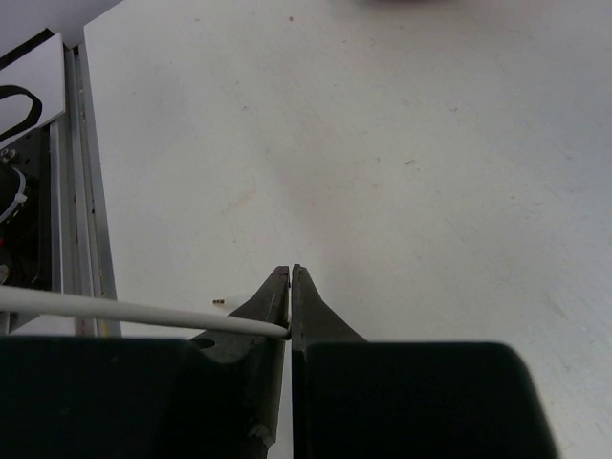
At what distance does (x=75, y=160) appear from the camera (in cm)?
36.5

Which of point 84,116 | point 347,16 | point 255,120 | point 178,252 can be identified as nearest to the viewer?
point 178,252

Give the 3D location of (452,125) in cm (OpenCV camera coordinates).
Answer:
(8.6, -6.5, 22.0)

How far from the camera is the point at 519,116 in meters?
0.21

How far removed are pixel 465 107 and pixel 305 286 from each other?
0.17 m

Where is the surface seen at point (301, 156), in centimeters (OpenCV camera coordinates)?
(-0.3, -5.2, 24.9)

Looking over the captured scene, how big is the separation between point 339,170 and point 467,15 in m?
0.15

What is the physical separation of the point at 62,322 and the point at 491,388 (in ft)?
0.95

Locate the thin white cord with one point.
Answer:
[124, 311]

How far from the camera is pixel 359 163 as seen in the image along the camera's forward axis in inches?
9.05

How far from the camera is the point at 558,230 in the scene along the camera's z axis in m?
0.17

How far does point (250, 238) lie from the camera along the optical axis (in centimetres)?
23.1

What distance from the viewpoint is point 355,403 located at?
31 mm

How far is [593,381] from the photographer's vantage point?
0.14m

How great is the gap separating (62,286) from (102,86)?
0.23 m

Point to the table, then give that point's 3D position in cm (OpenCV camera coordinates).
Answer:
(382, 143), at (4.7, -5.6, 23.1)

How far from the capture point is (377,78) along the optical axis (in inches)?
10.17

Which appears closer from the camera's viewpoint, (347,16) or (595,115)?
(595,115)

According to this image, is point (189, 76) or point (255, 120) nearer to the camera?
point (255, 120)
